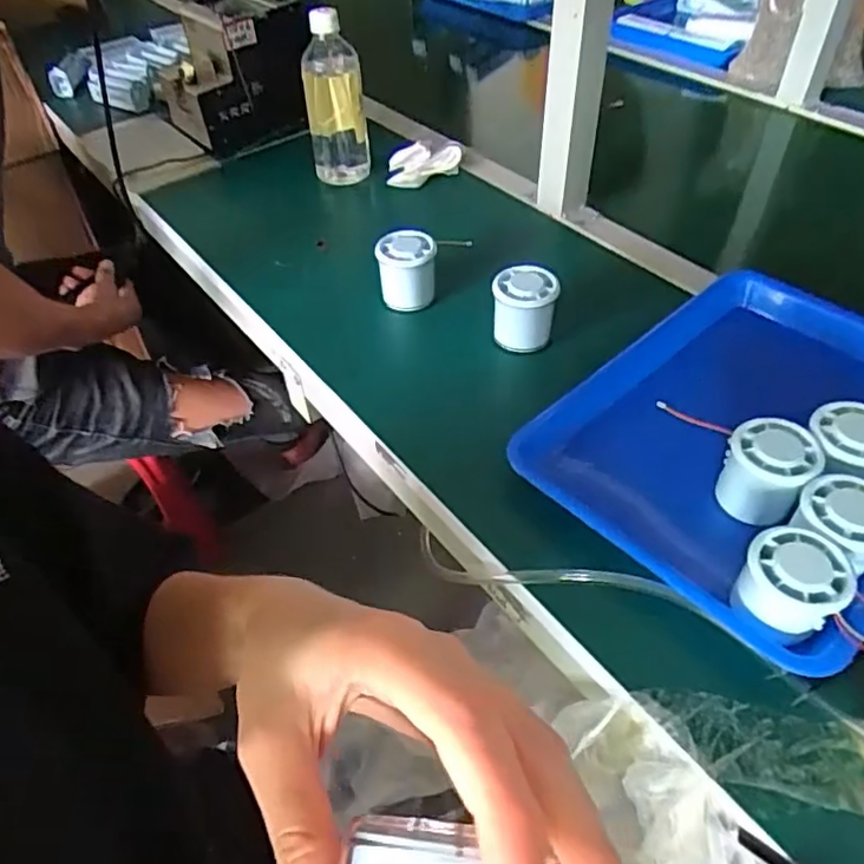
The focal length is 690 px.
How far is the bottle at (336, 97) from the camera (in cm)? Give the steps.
Edges: (322, 6), (345, 186)
True size ≈ 21.8 cm
Size in pixels = √((345 - 322)² + (186 - 6)²) = 181 px
Depth = focal length · true size / size in pixels = 690 · 21.8 / 181 = 83.1 cm
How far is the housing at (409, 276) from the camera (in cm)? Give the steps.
Edges: (405, 230), (405, 313)
True size ≈ 8.2 cm
Size in pixels = 313 - 230 = 83 px
Depth = focal length · true size / size in pixels = 690 · 8.2 / 83 = 68.2 cm
